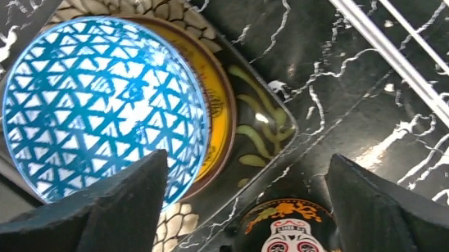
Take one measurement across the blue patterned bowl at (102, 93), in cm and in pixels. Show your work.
Actual size ≈ 11.1 cm
Edge pixels: (3, 105), (208, 115)
Apparent size = √((208 − 3)² + (115 − 105)²) = 205 px
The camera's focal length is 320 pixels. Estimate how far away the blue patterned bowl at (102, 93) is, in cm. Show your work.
Distance = focal length × actual size / apparent size = 320 × 11.1 / 205 = 17.3 cm
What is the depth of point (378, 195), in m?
0.091
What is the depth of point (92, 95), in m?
0.168
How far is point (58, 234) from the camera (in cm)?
6.4
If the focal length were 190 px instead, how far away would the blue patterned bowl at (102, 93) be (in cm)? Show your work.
Distance = focal length × actual size / apparent size = 190 × 11.1 / 205 = 10.3 cm
